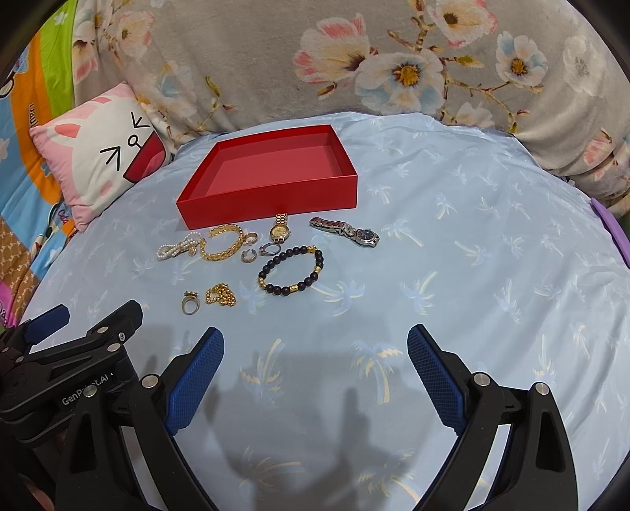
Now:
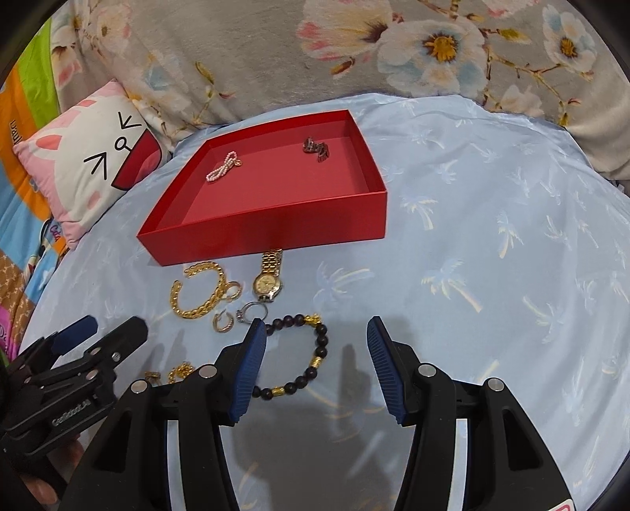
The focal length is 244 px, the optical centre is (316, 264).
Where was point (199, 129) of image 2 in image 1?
[200, 135]
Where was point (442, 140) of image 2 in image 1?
[401, 148]
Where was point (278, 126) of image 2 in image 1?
[276, 136]
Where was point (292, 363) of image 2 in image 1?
[300, 274]
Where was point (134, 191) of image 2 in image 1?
[143, 184]
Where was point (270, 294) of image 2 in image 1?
[282, 237]
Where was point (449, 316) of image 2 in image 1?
[400, 247]
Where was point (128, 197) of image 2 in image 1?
[138, 188]
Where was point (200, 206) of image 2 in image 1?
[216, 191]
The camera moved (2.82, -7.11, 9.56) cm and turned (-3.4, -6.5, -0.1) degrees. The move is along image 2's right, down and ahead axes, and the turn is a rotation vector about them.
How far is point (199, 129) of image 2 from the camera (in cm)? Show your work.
In image 1: (200, 135)
Lens distortion: too large to triangulate
Estimated depth ≈ 49.9 cm
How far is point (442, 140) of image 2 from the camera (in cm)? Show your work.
In image 1: (401, 148)
Lens distortion: too large to triangulate
Estimated depth ≈ 29.6 cm
